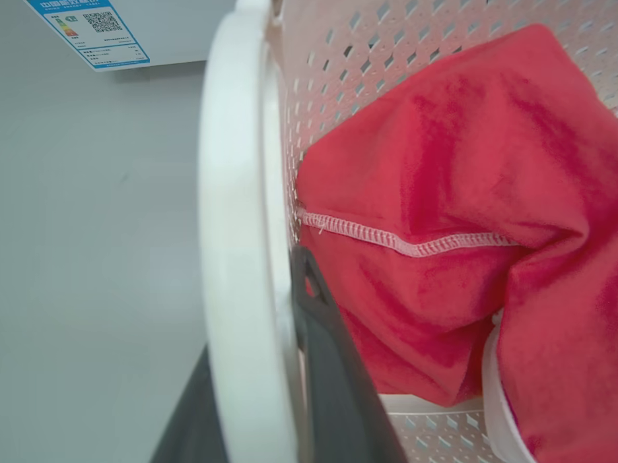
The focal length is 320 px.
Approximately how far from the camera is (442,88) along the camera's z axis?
0.478ft

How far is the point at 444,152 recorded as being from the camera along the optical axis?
0.488ft

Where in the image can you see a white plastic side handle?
(233, 191)

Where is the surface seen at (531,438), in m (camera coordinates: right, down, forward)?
(0.093, 0.087, 0.135)

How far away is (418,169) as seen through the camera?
0.152 metres

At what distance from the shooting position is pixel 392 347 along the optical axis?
15.6 cm

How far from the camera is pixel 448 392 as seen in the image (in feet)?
0.526

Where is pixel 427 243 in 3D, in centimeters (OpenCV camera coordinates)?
(5.4, 0.6, 15.3)

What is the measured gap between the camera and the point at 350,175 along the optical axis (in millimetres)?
154

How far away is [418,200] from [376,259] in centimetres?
3.3

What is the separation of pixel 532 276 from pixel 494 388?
5.4 cm

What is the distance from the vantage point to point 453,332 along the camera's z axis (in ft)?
0.535

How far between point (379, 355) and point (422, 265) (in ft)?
0.170

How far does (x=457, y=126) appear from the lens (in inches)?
5.72
